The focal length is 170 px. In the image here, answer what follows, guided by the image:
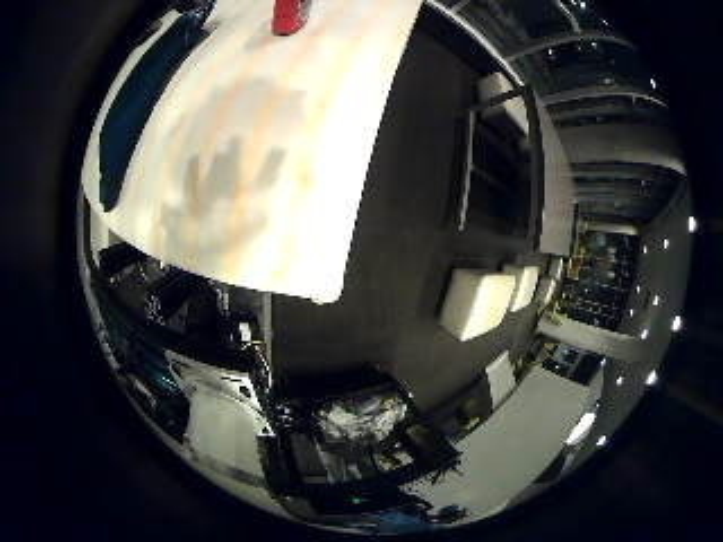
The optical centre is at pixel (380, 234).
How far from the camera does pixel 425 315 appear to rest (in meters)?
1.179

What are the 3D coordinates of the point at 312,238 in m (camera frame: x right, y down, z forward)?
(-0.086, 0.016, 0.199)

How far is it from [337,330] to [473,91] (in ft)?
7.500

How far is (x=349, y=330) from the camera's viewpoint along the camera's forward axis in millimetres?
922

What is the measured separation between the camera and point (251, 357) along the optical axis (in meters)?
0.412

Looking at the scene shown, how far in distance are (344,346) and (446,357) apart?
117.4cm

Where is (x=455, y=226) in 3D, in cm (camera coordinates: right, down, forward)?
(53.6, 1.3, 121.5)

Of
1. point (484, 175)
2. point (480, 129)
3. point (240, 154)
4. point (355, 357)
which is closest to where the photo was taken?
point (240, 154)

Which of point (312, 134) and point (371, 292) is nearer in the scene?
point (312, 134)

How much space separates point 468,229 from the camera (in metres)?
1.288

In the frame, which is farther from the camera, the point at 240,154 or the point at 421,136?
the point at 421,136

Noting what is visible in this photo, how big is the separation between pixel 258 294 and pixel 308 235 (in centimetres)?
44.9

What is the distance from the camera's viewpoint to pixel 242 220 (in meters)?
0.160

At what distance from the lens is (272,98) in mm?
157

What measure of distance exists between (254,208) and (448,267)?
1.282m

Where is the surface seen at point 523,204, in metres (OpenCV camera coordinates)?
(1.630, -0.243, 1.628)

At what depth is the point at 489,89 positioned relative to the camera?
3.475 ft

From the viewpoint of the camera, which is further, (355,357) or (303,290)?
(355,357)

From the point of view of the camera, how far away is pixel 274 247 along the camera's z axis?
0.179 metres

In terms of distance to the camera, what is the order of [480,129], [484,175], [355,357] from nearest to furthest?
[355,357] → [484,175] → [480,129]

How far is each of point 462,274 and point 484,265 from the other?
21.72 inches

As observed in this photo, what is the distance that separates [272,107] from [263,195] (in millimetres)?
113

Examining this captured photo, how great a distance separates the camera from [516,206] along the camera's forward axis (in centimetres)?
166.2
